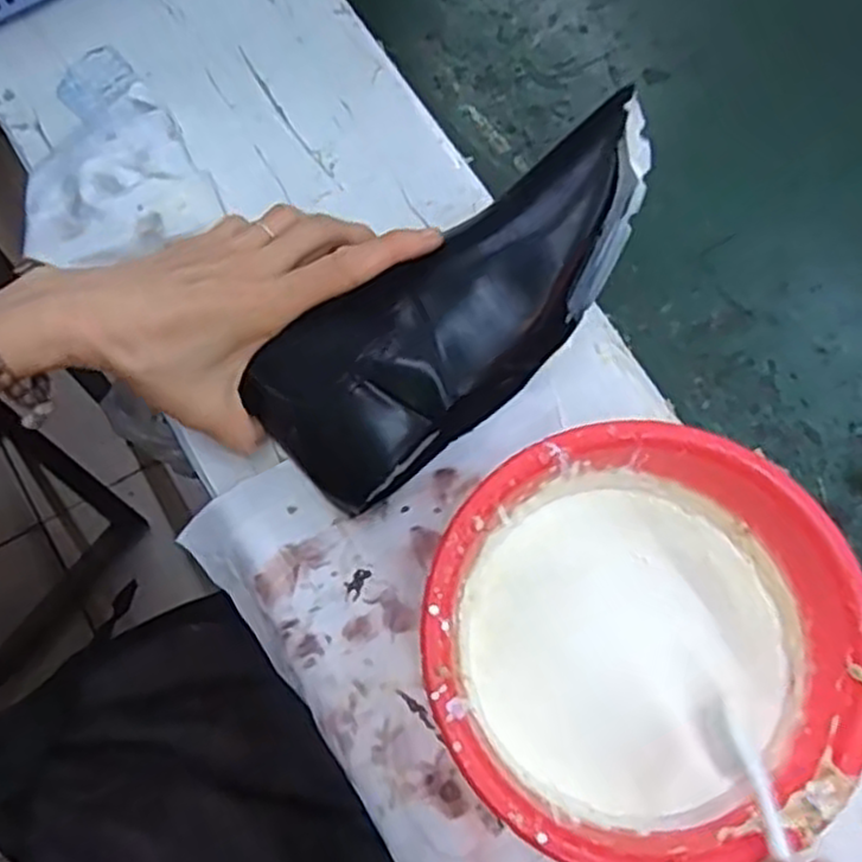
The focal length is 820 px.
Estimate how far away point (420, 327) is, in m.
0.39
